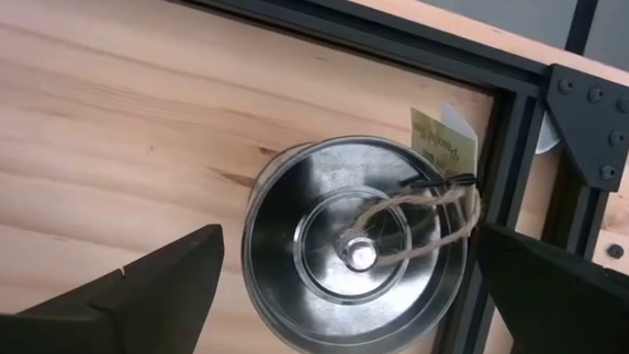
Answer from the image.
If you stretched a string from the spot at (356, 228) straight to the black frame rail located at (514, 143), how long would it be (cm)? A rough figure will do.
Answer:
13 centimeters
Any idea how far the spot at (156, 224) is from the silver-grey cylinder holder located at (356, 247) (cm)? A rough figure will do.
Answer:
13 centimeters
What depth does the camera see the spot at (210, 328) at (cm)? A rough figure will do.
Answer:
20 centimeters
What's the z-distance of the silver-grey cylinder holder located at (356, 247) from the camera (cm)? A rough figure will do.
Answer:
11 centimeters
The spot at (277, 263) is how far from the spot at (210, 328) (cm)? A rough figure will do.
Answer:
11 centimeters
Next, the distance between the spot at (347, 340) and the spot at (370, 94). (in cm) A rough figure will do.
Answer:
13 centimeters
